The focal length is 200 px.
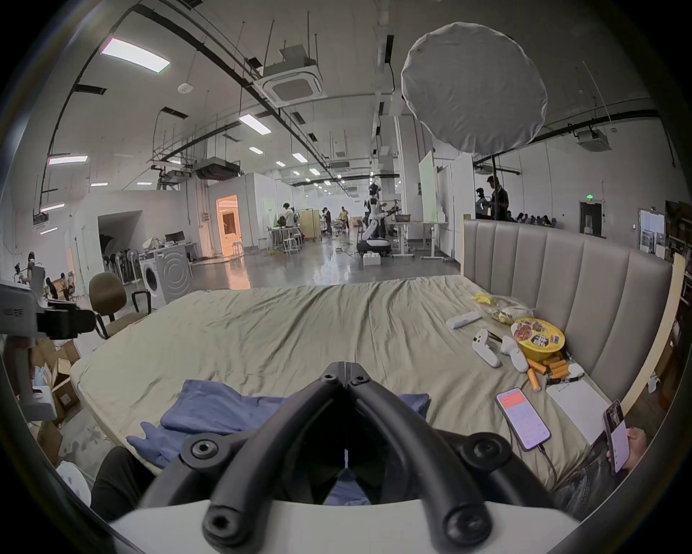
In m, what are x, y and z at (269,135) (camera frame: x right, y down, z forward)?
(-2.796, -5.141, 5.962)

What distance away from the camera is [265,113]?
3652 mm

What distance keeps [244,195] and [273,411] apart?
795.2 centimetres

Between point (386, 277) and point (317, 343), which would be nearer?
point (317, 343)

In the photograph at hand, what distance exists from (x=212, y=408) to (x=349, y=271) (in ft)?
10.69

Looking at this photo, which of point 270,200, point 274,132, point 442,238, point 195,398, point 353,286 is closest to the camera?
point 195,398

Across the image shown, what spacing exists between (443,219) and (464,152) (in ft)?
8.96

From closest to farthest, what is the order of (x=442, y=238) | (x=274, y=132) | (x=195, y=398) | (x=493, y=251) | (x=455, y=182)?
(x=195, y=398) → (x=493, y=251) → (x=455, y=182) → (x=442, y=238) → (x=274, y=132)

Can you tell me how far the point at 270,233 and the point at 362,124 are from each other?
547.4cm

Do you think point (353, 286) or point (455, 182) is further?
point (455, 182)

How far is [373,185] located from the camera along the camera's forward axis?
4.01 meters

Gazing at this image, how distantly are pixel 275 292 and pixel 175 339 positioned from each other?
61.7 centimetres

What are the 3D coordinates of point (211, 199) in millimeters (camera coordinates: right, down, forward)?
(-5381, -3086, 6627)

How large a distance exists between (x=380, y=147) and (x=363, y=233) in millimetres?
4519

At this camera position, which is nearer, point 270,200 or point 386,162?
point 386,162

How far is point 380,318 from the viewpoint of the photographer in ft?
2.51

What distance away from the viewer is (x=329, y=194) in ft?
23.88

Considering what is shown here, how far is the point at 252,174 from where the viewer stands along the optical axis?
252.86 inches

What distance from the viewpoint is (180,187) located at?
5.67 meters

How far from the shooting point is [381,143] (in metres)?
6.42

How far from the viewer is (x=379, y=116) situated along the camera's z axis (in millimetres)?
5640

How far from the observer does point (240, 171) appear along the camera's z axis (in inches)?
257.90

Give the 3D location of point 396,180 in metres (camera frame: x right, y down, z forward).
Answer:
(1.867, -3.549, 6.874)
